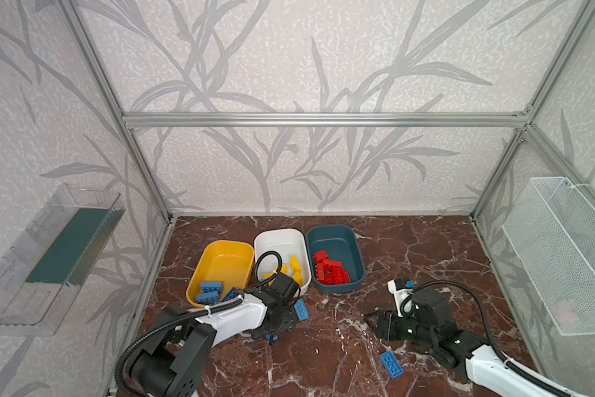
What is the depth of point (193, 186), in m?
1.170
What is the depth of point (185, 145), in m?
1.045
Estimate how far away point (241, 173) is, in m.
1.136
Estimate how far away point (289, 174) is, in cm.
114.0
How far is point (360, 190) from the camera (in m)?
1.200
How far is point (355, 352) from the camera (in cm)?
89.7
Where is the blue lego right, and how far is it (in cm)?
(388, 358), 86.7 cm
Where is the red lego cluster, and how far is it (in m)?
(329, 271), 1.038 m
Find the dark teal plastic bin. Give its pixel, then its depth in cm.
(342, 242), 113.6 cm
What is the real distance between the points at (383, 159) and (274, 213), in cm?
45.3
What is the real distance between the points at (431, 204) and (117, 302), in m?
1.128
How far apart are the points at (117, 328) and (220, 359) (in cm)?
34.2
